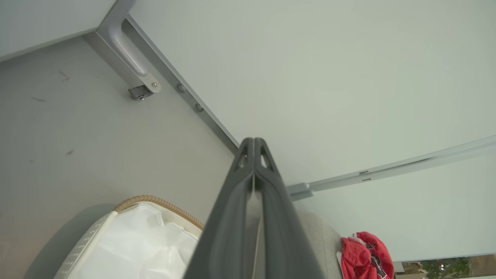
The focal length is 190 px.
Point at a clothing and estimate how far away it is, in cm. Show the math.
Location: (366, 256)
Edge pixels: (341, 255), (390, 255)
Apparent size = 390 − 341 = 49 px
True size ≈ 13.9 cm
Distance from the camera = focal length × true size / apparent size = 190 × 13.9 / 49 = 53.9 cm
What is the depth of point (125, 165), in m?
0.476
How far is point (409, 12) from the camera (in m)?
0.420
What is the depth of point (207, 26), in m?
0.529
